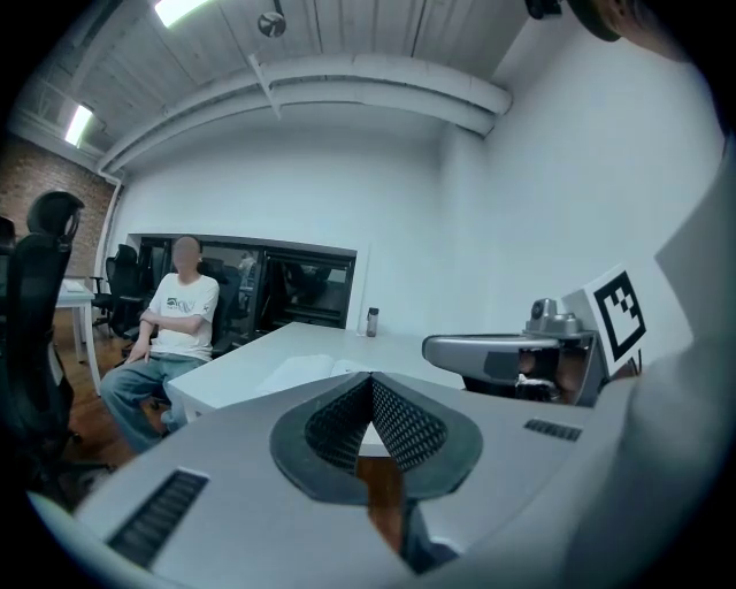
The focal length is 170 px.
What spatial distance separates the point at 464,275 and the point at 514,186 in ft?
2.015

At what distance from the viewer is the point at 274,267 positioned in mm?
1603

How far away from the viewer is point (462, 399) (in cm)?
6.1

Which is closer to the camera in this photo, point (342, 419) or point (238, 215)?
point (342, 419)

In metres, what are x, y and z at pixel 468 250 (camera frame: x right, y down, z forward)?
(0.588, -0.242, 0.937)

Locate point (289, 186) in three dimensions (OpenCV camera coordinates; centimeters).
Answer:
(-67.1, -87.0, 125.1)

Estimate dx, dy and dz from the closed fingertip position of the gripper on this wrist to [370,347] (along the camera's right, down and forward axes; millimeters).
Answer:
(-1, 258, 807)

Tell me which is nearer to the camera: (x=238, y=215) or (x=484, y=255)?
(x=484, y=255)

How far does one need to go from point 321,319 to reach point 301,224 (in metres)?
0.880

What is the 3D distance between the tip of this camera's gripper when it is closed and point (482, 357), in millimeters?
78

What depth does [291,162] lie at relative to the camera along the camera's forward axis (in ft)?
4.110

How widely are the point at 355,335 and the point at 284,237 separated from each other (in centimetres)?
91.8

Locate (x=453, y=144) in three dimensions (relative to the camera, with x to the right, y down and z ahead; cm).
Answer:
(68.8, -120.1, 108.7)

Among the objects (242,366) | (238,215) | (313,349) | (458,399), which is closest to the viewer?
(458,399)

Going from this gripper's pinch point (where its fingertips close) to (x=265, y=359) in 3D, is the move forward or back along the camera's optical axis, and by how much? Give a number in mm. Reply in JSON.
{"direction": "forward", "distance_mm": 456}

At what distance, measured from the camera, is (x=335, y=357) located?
71.8 cm

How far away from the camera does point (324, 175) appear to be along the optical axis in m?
1.273

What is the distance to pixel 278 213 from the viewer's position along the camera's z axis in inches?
48.88

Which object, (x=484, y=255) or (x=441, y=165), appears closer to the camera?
(x=484, y=255)

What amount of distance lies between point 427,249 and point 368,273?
19.91 inches

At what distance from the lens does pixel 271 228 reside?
1.235m

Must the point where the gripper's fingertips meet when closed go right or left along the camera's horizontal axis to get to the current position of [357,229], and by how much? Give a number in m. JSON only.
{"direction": "left", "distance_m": 0.103}

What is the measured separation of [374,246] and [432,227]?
515 millimetres

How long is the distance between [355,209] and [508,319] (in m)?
1.254

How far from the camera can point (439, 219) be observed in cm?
130.0

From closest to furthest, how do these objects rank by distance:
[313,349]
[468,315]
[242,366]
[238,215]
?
1. [242,366]
2. [313,349]
3. [468,315]
4. [238,215]

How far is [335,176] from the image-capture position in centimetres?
127.9
